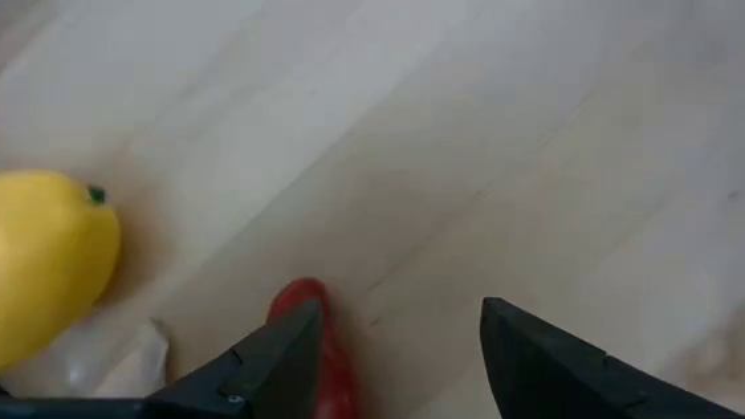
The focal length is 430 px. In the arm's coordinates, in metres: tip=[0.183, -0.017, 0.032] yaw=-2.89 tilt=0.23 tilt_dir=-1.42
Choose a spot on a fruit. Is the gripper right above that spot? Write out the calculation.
Fruit: pixel (20, 231)
Spot straight below the gripper: (375, 279)
Offset right in the image ≈ -0.101 m
Offset up in the image ≈ 0.021 m
Image right, in the arm's axes = (cos(yaw), sin(yaw)) = (cos(-2.89), sin(-2.89)) = (-0.969, -0.249)
Image up, in the arm's axes = (-sin(yaw), cos(yaw)) = (0.249, -0.969)
Move = offset right × image right + offset up × image up = -0.101 × (-0.969, -0.249) + 0.021 × (0.249, -0.969) = (0.103, 0.005) m
New position = tip + move = (0.183, -0.017) + (0.103, 0.005) = (0.286, -0.012) m
Length of the move = √(0.103² + 0.005²) = 0.103 m
Lined up (within 0.02 m)? 0.103 ≥ 0.02, so no
